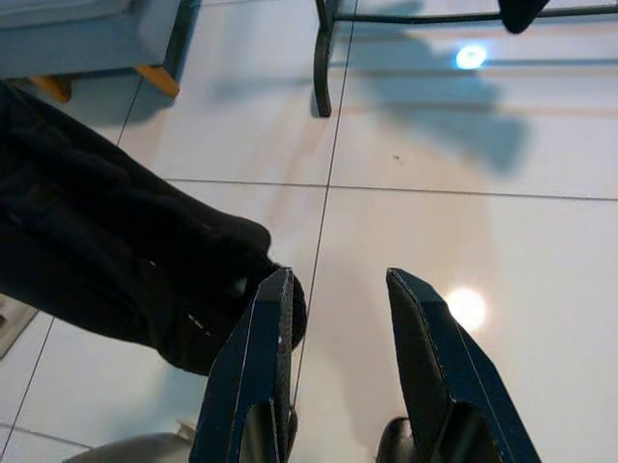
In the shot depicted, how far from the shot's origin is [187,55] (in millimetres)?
1086

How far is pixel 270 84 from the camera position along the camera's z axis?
0.98 metres

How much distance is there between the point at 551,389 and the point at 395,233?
37.0 cm

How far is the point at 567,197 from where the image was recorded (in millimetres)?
738

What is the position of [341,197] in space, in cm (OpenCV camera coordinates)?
(7.2, -6.5, 83.9)

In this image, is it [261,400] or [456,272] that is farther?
[456,272]

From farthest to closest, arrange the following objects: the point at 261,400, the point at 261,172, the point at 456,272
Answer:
the point at 261,172, the point at 456,272, the point at 261,400

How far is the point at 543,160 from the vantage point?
774 mm

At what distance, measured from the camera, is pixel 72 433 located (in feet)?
2.58

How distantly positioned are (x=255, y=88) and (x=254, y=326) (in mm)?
987

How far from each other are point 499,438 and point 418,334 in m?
0.03

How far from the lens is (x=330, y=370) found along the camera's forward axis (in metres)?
0.71

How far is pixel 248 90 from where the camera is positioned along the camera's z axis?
0.99m

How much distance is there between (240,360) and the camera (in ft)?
0.25

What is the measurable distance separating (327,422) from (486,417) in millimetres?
690

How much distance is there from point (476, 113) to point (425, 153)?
0.474 ft

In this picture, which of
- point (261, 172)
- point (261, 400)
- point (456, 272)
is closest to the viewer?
point (261, 400)

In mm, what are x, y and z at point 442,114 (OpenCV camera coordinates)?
(297, -250, 856)

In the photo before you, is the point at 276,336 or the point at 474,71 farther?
the point at 474,71

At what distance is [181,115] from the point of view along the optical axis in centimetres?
101.2

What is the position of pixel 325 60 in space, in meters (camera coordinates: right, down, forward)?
(0.038, -0.350, 0.813)

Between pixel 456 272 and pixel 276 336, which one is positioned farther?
pixel 456 272

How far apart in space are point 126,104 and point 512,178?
3.229 feet
